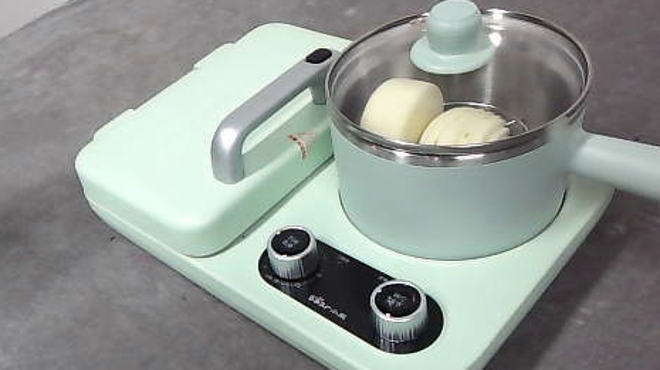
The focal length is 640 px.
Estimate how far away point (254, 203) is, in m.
0.46
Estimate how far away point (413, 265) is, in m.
0.42
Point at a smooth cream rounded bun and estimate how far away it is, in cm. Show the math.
Position in the image: (400, 107)
Endpoints: (370, 100), (436, 117)
Apparent size = sqrt((436 - 370)^2 + (117 - 100)^2) = 68 px
True size: about 4.5 cm
Depth = focal length * true size / apparent size = 640 * 4.5 / 68 = 42.4 cm
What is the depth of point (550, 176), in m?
0.38
